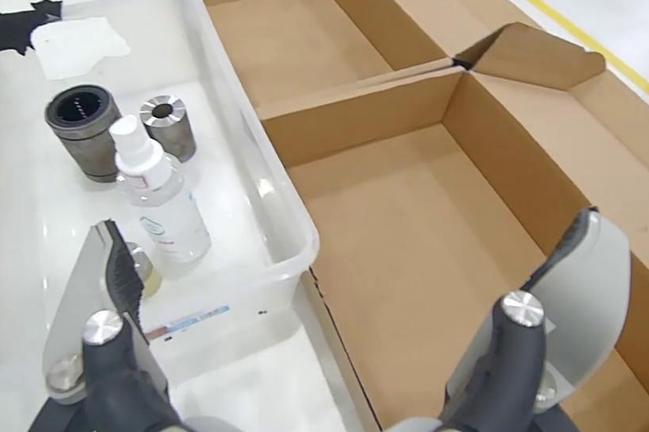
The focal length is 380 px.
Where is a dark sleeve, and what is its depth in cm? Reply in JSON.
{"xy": [77, 133], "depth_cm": 29.0}
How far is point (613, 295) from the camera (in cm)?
8.1
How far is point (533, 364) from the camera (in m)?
0.074
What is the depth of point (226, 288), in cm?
20.3
